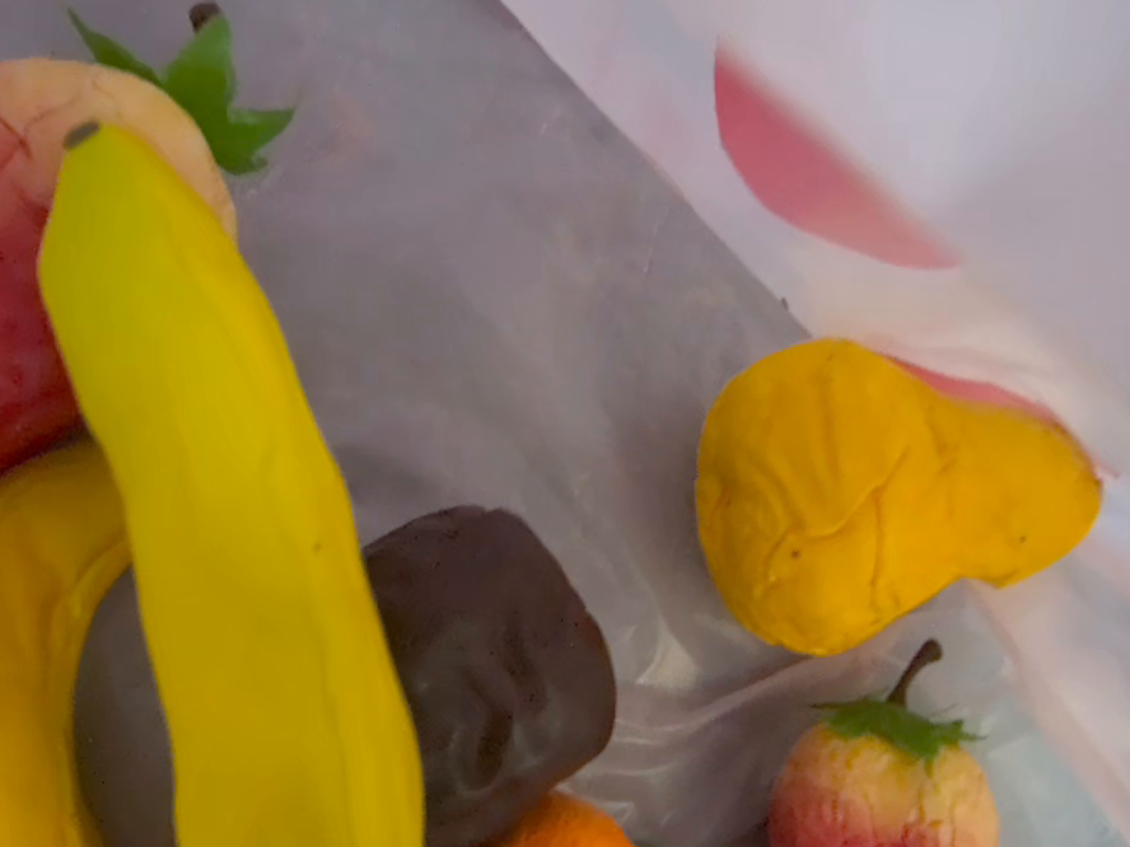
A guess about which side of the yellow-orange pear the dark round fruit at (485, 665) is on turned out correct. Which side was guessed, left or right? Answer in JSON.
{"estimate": "left"}

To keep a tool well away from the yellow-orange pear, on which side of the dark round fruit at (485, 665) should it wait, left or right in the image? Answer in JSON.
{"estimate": "left"}

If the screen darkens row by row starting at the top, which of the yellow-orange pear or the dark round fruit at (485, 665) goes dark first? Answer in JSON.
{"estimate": "the yellow-orange pear"}

